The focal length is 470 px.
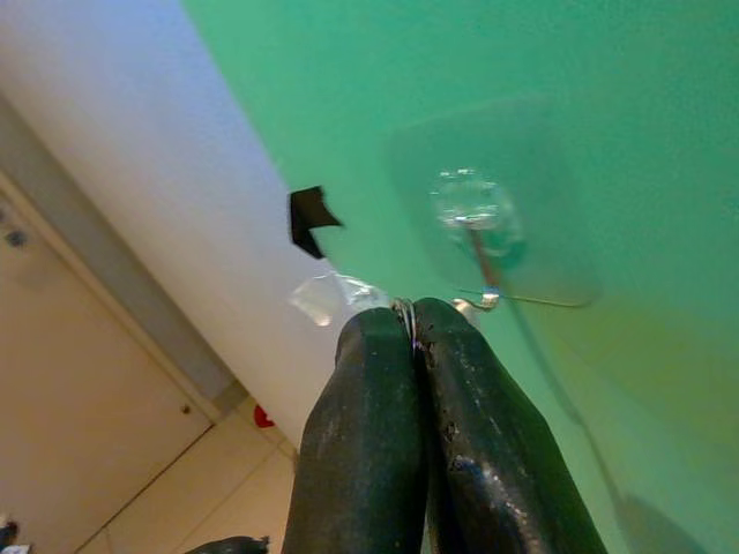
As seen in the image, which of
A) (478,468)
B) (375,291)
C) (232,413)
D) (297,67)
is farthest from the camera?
(232,413)

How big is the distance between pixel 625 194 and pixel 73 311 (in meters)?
1.051

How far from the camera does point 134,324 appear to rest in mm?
968

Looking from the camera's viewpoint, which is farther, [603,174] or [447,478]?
[603,174]

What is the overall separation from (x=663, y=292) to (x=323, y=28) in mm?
105

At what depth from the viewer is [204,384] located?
105.3cm

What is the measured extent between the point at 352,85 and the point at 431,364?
0.087 meters

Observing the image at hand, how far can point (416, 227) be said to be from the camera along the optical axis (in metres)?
0.149

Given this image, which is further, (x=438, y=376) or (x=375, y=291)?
(x=375, y=291)

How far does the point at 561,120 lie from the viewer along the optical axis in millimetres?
93

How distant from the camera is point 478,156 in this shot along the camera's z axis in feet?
0.372

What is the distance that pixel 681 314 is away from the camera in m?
0.102

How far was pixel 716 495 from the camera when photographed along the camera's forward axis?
0.130m

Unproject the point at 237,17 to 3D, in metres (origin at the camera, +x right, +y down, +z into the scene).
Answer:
(-0.042, -0.081, 0.147)

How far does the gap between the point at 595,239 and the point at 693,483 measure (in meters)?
0.085

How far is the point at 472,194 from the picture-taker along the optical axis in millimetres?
122

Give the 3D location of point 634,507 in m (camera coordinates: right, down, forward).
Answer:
(0.092, 0.081, 0.161)
